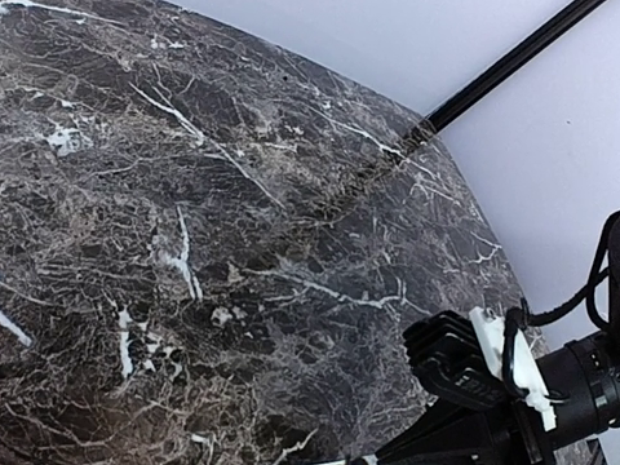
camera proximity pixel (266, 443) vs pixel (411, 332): Pixel (411, 332)
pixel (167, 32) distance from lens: 16.0 inches
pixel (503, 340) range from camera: 6.8 inches
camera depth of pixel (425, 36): 27.4 inches
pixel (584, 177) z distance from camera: 28.1 inches
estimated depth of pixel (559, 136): 29.5 inches
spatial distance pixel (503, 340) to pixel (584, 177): 27.7 inches
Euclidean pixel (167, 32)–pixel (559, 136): 28.1 inches
